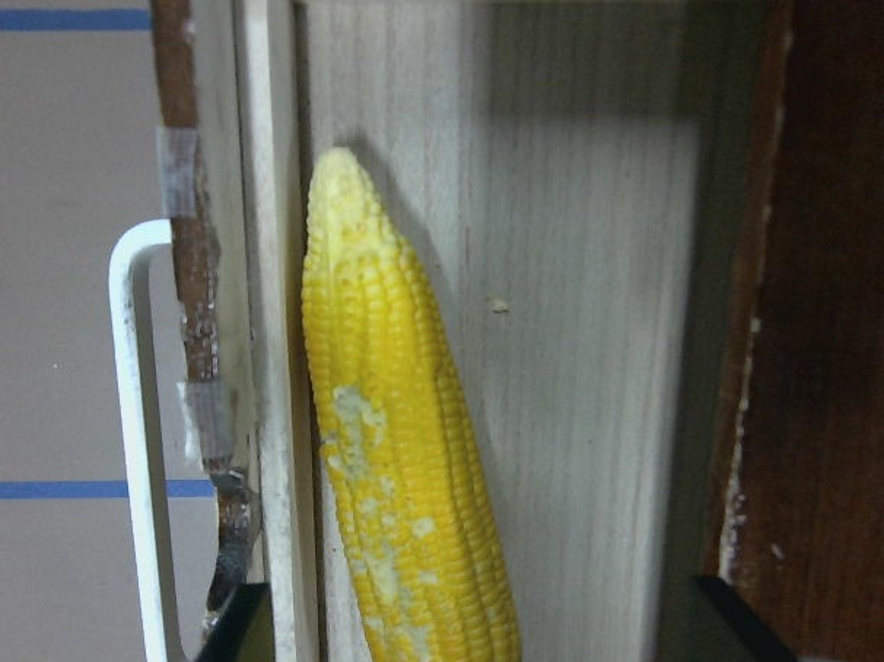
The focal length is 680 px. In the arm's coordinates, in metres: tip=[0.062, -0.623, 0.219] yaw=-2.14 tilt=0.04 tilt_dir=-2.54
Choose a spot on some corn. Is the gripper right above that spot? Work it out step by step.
Corn: at (398, 452)
Where the gripper would land: (462, 543)
Error right in the picture ≈ -0.017 m
Error up in the picture ≈ 0.028 m
Picture right, in the arm's axes = (cos(yaw), sin(yaw)) = (cos(-2.14), sin(-2.14)) = (-0.539, -0.842)
Picture up, in the arm's axes = (-sin(yaw), cos(yaw)) = (0.842, -0.539)
Move = error right * picture right + error up * picture up = -0.017 * (-0.539, -0.842) + 0.028 * (0.842, -0.539) = (0.033, -0.001) m
Goal = tip + move = (0.062, -0.623) + (0.033, -0.001) = (0.095, -0.624) m
Length of the move = sqrt(0.033^2 + (-0.001)^2) = 0.033 m
Lined up (within 0.02 m)? 0.033 >= 0.02, so no
